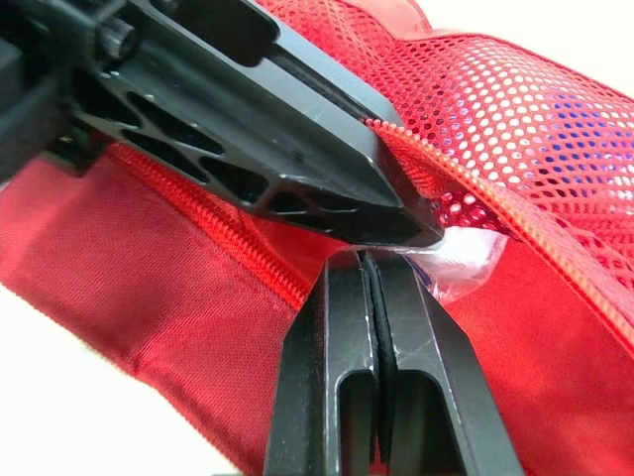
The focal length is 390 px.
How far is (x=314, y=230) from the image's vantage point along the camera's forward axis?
0.09 meters

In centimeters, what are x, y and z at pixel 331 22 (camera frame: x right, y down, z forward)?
(0.4, -7.0, 12.4)

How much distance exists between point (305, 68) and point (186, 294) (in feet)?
0.21

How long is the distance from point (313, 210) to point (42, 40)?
58 mm

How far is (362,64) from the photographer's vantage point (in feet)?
0.39

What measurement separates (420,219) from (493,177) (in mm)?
23

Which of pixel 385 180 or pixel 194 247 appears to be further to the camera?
pixel 194 247

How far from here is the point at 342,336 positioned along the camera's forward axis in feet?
0.20

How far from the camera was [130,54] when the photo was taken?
0.07 meters

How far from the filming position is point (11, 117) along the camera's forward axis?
67 mm

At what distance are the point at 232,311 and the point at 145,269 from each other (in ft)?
0.09

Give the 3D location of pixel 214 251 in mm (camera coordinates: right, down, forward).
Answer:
(-27, 3, 98)

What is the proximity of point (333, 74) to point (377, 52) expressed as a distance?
4.7 cm

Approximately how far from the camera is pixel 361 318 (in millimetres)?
64

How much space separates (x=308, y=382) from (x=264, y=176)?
0.133ft

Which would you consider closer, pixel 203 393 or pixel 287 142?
pixel 287 142

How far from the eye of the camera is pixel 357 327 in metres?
0.06

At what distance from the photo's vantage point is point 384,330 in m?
0.06

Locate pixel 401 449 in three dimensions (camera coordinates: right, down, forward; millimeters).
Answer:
(13, 33, 60)

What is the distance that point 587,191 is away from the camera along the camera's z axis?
3.50 inches
